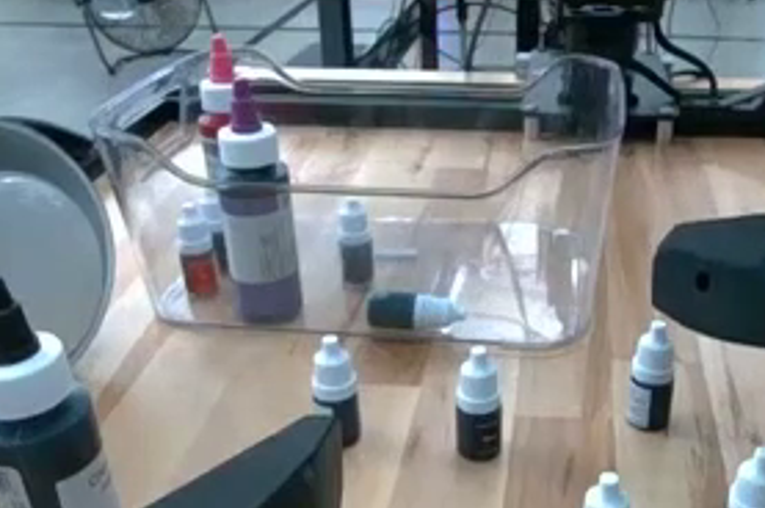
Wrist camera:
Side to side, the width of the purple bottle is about 3.2 centimeters.
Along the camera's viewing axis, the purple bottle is 43.1 centimeters out.
